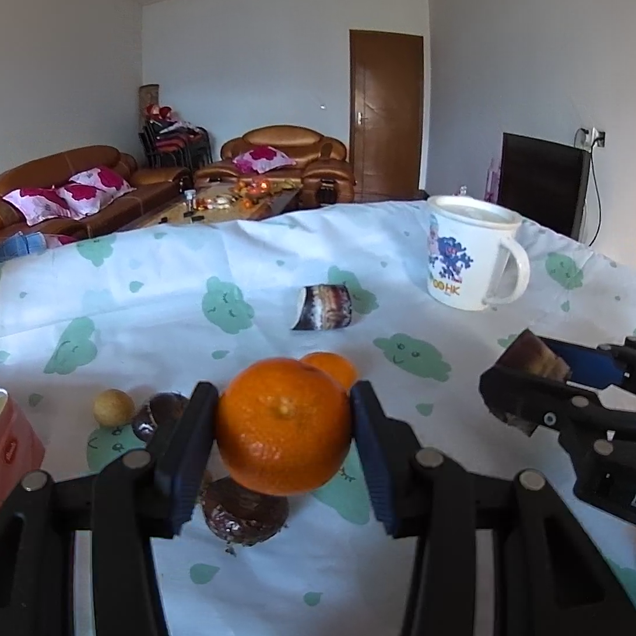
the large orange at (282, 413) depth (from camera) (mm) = 98
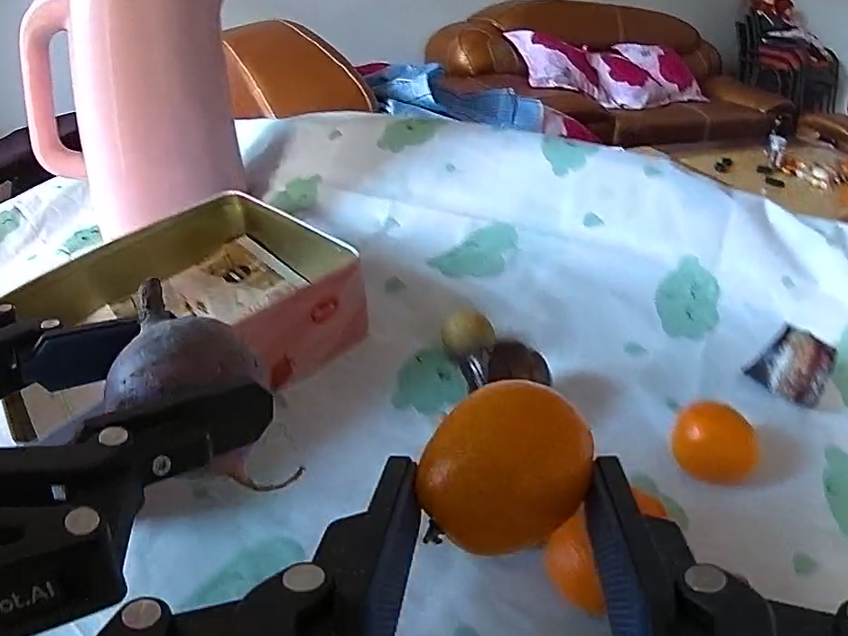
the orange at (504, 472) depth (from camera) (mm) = 105
